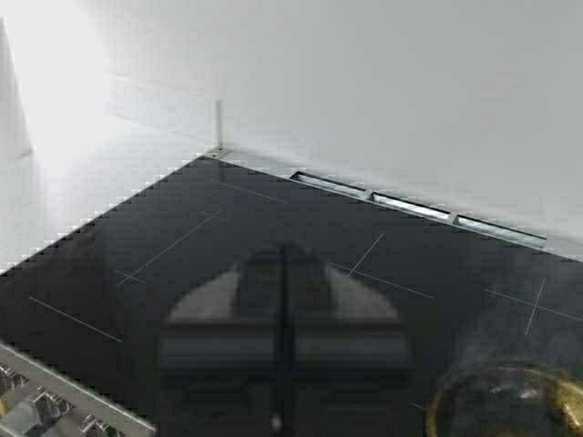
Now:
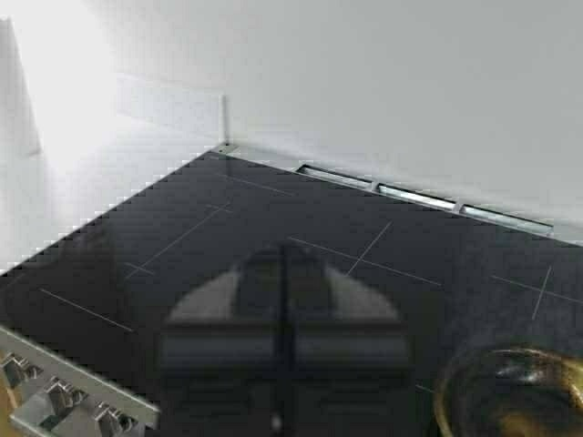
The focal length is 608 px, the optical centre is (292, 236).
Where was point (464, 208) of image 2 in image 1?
[457, 219]
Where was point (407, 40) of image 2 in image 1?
[404, 50]
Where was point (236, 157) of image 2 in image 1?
[229, 164]
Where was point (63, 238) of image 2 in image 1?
[49, 245]
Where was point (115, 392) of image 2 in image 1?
[106, 407]
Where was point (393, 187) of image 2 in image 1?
[386, 195]
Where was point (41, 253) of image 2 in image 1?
[26, 260]
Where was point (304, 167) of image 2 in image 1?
[297, 174]
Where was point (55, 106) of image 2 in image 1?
[46, 106]
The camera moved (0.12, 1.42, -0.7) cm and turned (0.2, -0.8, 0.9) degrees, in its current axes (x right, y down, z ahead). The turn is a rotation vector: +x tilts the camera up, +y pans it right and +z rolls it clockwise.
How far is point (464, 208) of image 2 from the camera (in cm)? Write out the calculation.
In image 1: (457, 219)
Lens distortion: small
Corrected for the turn = (457, 219) rotated by (-0.2, 0.8, -0.9) degrees = (466, 218)
Shift in y = 218 − 208 = 10 px
Pixels from centre = 218 − 236 = -18 px
Depth = (focal length × move down − pixels from centre × move ahead) ÷ shift = (608 × 1.42 − (-18) × (-0.7)) ÷ 10 = (863.36 − 12.6) ÷ 10 = 850.76 ÷ 10 = 85.1 cm
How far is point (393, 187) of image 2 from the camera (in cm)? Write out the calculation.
In image 1: (386, 195)
Lens distortion: small
Corrected for the turn = (386, 195) rotated by (-0.2, 0.8, -0.9) degrees = (394, 196)
Shift in y = 196 − 187 = 9 px, too small to triangulate
Estimated depth ≈ 91.4 cm
